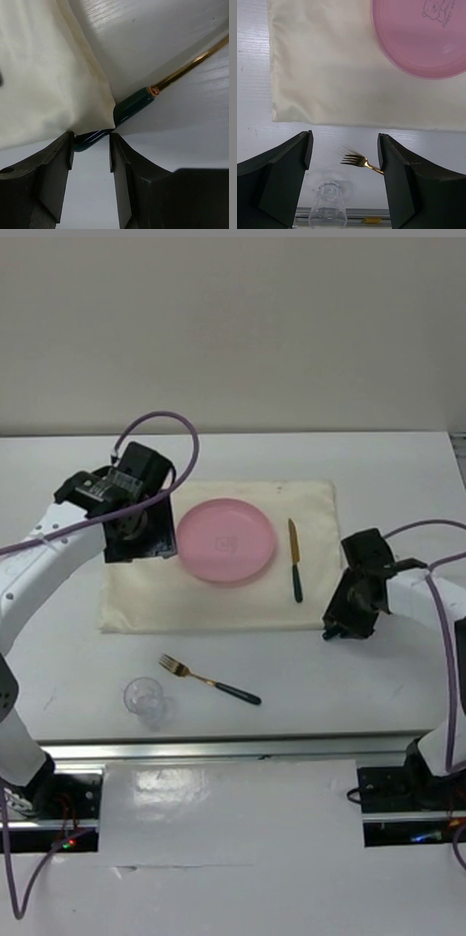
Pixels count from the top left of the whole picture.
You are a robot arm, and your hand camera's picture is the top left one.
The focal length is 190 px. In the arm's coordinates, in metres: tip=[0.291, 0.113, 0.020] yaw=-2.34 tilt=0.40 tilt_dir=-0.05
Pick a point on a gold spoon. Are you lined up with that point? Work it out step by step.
Gold spoon: pixel (132, 105)
Where the gripper would land: (91, 137)
Gap right in the picture ≈ 0.030 m
Gap up in the picture ≈ 0.034 m
Picture right, in the arm's axes = (cos(yaw), sin(yaw)) = (cos(-2.34), sin(-2.34)) = (-0.696, -0.718)
Picture up, in the arm's axes = (-sin(yaw), cos(yaw)) = (0.718, -0.696)
Move = gap right * picture right + gap up * picture up = 0.030 * (-0.696, -0.718) + 0.034 * (0.718, -0.696) = (0.004, -0.045) m
Target = tip + move = (0.291, 0.113) + (0.004, -0.045) = (0.295, 0.068) m
Length of the move = sqrt(0.004^2 + (-0.045)^2) = 0.045 m
Lined up (within 0.02 m)? 0.045 >= 0.02, so no
